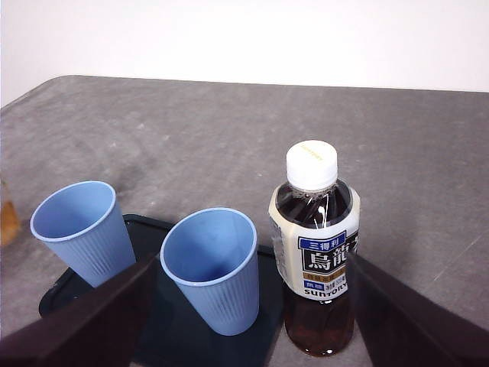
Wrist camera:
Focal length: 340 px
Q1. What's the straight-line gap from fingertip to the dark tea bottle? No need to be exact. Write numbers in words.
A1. four inches

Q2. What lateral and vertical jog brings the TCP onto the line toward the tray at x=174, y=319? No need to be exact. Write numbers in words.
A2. left by three inches, down by seven inches

